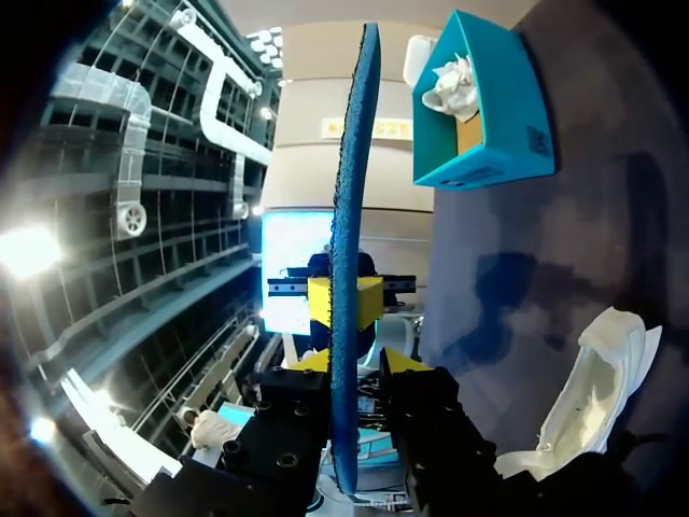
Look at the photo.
Comparing how far pixel [165, 281] and pixel [209, 99] are from the camera, the farther is pixel [165, 281].
The depth of pixel [364, 414] is 1.00m.
From the lens, pixel [236, 343] is about 5.14m away.
The photo places pixel [378, 115] at a depth of 1.84m.
The distance from the camera to pixel [516, 100] comes out to 0.20m.
From the lens, pixel [445, 175] is about 0.41m away.
